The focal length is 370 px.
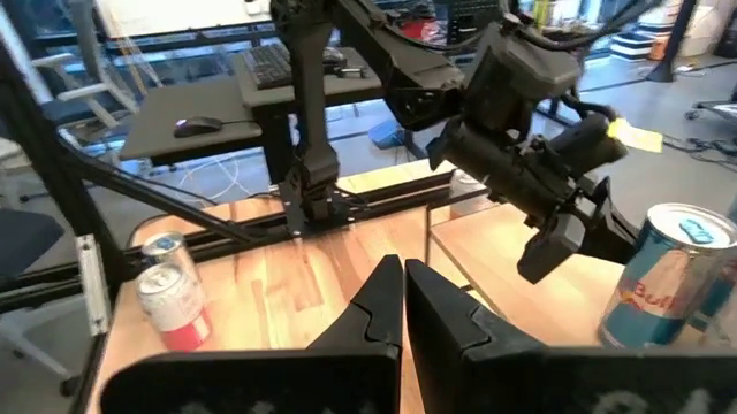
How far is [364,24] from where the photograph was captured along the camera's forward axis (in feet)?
1.307

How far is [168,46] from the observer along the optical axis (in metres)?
2.762

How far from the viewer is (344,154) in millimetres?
2864

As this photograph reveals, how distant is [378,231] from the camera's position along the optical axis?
0.727 m

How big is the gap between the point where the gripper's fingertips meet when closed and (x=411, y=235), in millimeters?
606

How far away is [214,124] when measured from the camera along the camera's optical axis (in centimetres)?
100.8

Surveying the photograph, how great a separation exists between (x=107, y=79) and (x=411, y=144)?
2124 mm

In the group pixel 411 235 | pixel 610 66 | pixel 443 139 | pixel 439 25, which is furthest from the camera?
pixel 610 66

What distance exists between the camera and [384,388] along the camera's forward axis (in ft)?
0.117

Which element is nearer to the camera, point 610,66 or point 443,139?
point 443,139

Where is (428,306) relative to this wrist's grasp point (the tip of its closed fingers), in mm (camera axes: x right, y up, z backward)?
(0, -2, 34)

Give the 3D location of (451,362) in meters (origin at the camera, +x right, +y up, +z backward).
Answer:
(0.013, -0.027, -0.063)

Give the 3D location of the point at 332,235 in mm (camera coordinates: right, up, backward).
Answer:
(-84, -55, -724)

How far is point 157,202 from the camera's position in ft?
1.946

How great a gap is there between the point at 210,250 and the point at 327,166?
27.0cm

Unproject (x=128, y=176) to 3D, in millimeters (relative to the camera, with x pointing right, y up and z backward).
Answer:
(-386, 47, -578)

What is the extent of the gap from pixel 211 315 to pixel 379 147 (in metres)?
2.459

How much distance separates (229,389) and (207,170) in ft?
9.528

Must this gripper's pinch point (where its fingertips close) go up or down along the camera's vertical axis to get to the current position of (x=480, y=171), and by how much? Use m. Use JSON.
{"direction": "up", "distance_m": 0.050}

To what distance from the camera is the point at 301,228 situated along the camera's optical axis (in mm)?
709

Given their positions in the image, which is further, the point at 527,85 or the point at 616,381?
the point at 527,85

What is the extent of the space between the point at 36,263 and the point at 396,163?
2.014m

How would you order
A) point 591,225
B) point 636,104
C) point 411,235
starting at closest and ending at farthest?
point 591,225, point 411,235, point 636,104

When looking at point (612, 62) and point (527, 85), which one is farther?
point (612, 62)

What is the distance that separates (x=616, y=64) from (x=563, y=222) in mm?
5139

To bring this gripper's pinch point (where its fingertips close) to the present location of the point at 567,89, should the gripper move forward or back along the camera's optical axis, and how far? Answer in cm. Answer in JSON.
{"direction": "forward", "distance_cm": 17.3}

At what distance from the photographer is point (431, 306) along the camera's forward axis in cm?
7.5
